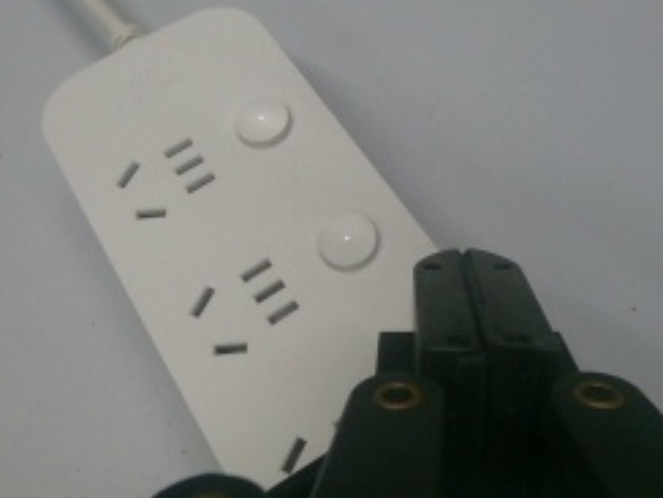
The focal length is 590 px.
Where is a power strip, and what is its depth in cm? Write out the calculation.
Position in the image: (264, 240)
Edge pixels: (133, 301), (371, 169)
Size in the image = √((371 - 133)² + (301 - 169)²) = 272 px
Real size ≈ 6.4 cm
Depth = focal length · real size / size in the image = 590 · 6.4 / 272 = 13.9 cm
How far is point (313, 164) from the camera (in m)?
0.15
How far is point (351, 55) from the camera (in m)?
0.20
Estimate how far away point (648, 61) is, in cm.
19.6
